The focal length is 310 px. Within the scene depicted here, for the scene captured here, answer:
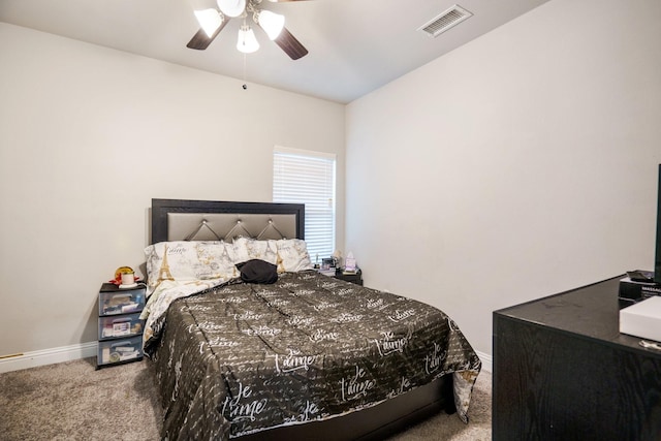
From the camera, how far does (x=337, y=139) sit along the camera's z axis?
167 inches

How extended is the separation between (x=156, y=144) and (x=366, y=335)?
276 centimetres

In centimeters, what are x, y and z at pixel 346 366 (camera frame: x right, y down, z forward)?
(8, 69, 147)

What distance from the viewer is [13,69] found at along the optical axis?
250cm

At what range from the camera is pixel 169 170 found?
10.3ft

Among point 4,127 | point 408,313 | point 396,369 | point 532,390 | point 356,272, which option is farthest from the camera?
point 356,272

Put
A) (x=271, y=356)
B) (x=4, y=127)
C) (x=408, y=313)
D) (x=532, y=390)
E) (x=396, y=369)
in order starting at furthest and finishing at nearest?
1. (x=4, y=127)
2. (x=408, y=313)
3. (x=396, y=369)
4. (x=271, y=356)
5. (x=532, y=390)

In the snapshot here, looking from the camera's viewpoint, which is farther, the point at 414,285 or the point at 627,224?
the point at 414,285

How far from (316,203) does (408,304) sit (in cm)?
229

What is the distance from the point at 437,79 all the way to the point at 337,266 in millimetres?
2425

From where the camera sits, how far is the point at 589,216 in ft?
6.63

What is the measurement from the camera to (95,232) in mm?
2805

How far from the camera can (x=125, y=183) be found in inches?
115

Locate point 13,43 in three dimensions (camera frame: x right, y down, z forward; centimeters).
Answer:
(-255, -143, 250)

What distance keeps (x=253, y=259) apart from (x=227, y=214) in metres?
0.71

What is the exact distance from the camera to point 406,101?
3361mm

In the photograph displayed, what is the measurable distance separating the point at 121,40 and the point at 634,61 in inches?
150

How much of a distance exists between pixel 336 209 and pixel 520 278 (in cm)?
241

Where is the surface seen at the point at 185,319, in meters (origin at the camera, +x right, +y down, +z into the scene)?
(-0.86, 0.59, 1.83)

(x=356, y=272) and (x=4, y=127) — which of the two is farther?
(x=356, y=272)

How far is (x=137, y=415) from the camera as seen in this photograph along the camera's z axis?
6.41ft

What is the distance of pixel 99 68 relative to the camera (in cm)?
281

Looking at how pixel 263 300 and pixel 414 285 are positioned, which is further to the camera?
pixel 414 285
